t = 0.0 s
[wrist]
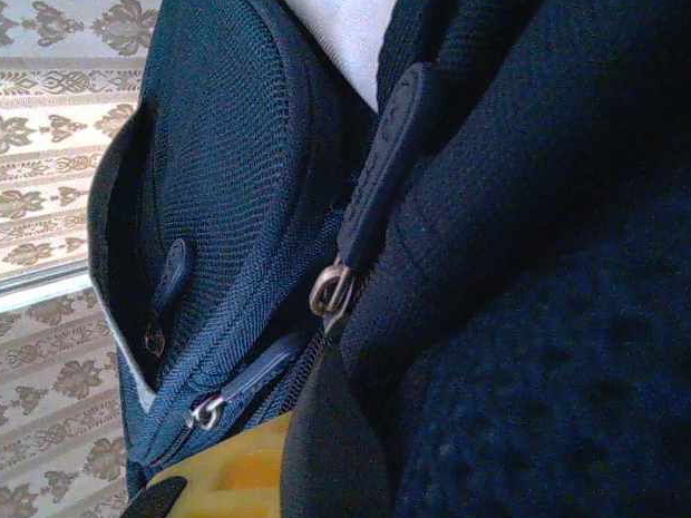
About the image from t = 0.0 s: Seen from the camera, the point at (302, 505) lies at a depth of 5.7 cm.
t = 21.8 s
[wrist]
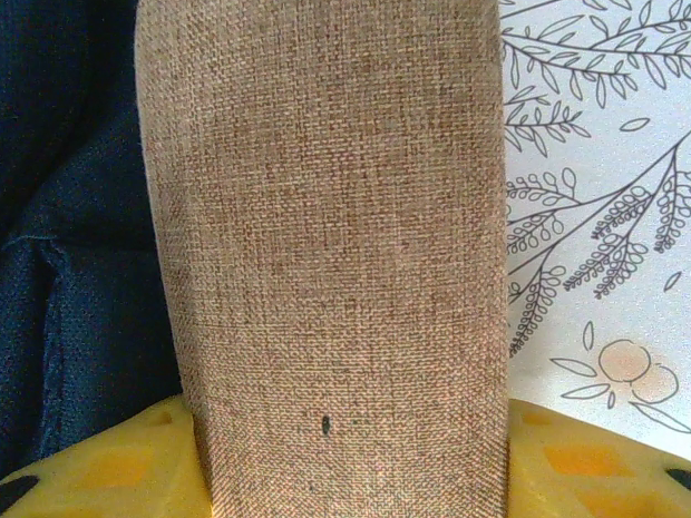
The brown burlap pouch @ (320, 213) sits 6.7 cm from the camera.
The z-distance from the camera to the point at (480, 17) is 6.1 cm.
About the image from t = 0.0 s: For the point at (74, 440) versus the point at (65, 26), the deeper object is the point at (74, 440).
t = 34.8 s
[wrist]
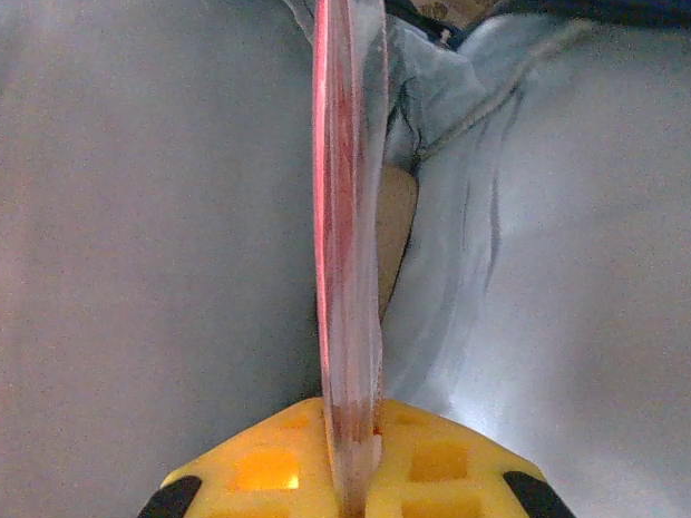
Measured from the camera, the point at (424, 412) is 8.2 cm away.
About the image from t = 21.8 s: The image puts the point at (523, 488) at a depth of 6.9 cm.
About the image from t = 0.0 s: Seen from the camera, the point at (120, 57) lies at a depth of 47.4 cm.
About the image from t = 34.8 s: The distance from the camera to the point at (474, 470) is 6.3 cm.
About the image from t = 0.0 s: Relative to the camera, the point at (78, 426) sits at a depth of 69.9 cm.
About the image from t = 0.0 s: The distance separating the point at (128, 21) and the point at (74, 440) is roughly 62.4 cm.
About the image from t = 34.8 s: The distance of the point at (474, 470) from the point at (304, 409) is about 3.4 cm.
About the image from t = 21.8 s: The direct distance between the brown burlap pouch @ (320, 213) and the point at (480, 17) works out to 3.6 cm.
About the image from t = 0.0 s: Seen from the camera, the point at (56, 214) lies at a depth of 64.8 cm.
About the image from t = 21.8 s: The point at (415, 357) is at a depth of 6.8 cm.
